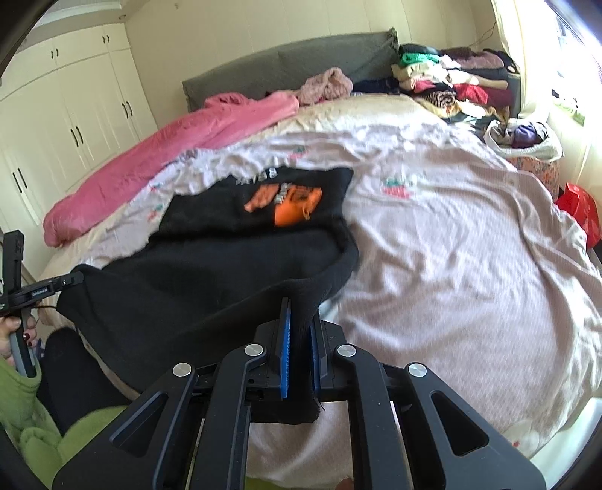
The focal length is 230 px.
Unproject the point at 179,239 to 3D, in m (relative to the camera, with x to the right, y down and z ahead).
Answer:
(-0.209, -0.013, 0.364)

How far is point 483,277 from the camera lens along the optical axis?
0.609 feet

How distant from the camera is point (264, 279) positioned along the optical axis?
0.250m

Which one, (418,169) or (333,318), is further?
(418,169)

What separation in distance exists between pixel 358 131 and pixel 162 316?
0.656m

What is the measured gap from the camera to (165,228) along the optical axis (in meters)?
0.376

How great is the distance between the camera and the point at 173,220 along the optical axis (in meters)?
0.395

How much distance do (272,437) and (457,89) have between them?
6.137ft

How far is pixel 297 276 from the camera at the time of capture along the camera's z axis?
0.790 feet

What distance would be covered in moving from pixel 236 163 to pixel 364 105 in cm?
91.9

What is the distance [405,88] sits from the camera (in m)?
1.285

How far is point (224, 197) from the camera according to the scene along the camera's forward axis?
1.371 ft

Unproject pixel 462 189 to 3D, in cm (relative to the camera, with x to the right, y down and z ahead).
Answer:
(26.5, -9.3, 29.8)

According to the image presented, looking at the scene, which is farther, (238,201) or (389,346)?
(238,201)

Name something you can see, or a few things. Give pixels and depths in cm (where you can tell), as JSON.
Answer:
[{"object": "grey headboard", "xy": [301, 60], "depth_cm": 156.4}, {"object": "red bag", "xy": [579, 211]}]

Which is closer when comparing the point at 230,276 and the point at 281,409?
the point at 281,409

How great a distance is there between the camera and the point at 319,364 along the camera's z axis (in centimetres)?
7.1

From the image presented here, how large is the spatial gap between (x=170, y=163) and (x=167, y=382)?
1.028 m
